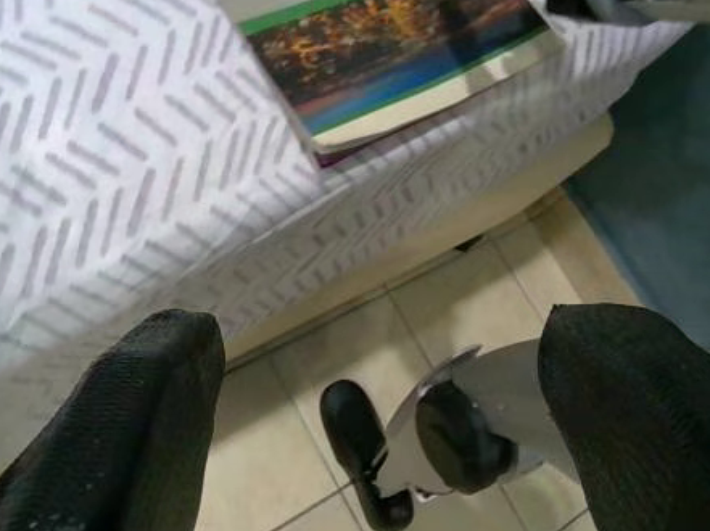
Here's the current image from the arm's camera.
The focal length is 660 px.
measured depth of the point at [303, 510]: 29.5 inches
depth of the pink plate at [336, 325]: No pink plate in view
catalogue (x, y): [369, 20]
